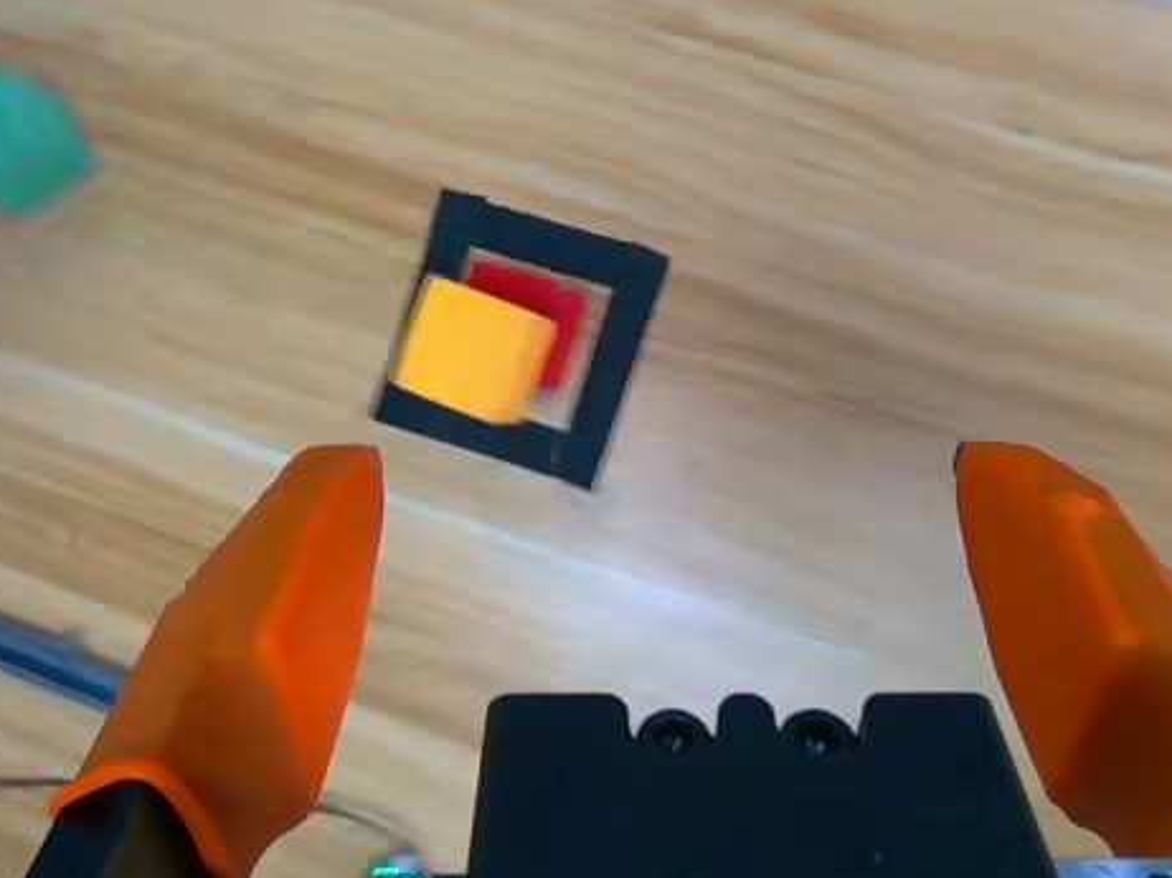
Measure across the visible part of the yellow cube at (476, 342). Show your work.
True size: about 4.0 cm
Edges: (452, 406), (493, 297)
Size in pixels = sqrt((493 - 452)^2 + (406 - 297)^2) = 116 px
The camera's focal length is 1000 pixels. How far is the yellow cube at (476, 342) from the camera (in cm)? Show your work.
Distance from the camera = focal length * true size / size in pixels = 1000 * 4.0 / 116 = 34.5 cm
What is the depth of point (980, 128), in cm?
39.0
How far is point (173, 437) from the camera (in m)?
0.44
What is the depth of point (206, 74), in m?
0.43
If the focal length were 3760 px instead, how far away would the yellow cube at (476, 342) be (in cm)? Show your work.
Distance from the camera = focal length * true size / size in pixels = 3760 * 4.0 / 116 = 129.7 cm
